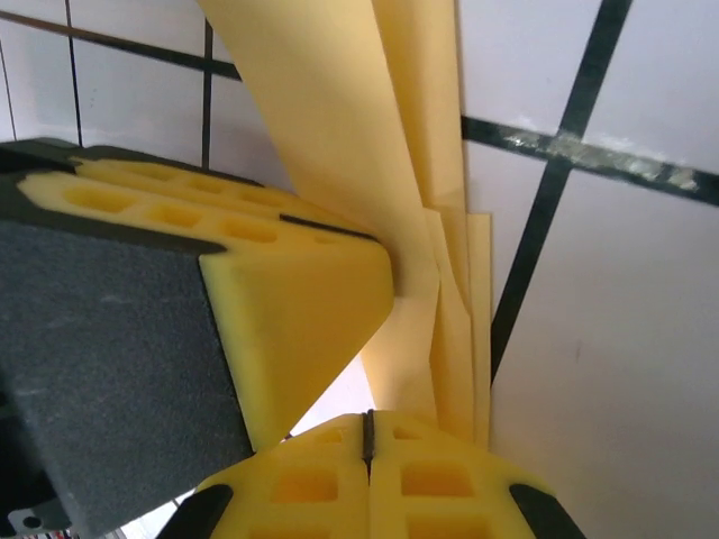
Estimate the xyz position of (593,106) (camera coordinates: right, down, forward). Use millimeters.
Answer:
(35, -25, 65)

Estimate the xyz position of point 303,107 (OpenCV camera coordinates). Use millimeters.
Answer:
(-12, -36, 95)

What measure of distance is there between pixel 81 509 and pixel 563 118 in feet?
0.326

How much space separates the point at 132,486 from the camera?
7.2cm

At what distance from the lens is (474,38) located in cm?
7.4

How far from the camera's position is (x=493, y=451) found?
9.0cm

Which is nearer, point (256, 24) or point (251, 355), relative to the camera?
point (251, 355)

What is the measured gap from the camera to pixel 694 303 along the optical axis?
0.062 m

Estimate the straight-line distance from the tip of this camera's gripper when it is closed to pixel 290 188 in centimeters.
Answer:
6.2

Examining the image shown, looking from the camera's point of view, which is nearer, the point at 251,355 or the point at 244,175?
the point at 251,355

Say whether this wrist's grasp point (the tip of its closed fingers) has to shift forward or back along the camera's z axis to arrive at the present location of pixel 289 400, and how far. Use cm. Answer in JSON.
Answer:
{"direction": "back", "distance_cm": 2.1}

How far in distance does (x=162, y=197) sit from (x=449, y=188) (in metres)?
0.051

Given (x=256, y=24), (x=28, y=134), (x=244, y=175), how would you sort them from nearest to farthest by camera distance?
1. (x=256, y=24)
2. (x=244, y=175)
3. (x=28, y=134)

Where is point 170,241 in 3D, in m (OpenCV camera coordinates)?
(-0.026, -0.004, 0.061)

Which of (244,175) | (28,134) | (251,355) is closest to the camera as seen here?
(251,355)

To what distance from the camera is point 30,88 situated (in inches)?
8.70

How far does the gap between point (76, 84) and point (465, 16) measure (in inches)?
7.02

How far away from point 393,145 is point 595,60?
0.115 feet

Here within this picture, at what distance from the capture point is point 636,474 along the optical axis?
72 mm

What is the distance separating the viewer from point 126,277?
0.059 metres

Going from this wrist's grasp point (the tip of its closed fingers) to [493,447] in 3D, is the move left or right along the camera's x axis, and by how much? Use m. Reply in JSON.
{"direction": "right", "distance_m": 0.025}

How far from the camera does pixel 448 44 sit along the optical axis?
7.6 centimetres

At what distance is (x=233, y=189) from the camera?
0.099 m

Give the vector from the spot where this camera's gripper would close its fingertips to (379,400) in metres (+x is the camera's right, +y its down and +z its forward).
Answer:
(0.003, -0.005, 0.012)

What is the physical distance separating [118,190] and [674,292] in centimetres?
9.0

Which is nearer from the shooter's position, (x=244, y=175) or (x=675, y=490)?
(x=675, y=490)

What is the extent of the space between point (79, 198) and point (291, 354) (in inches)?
1.68
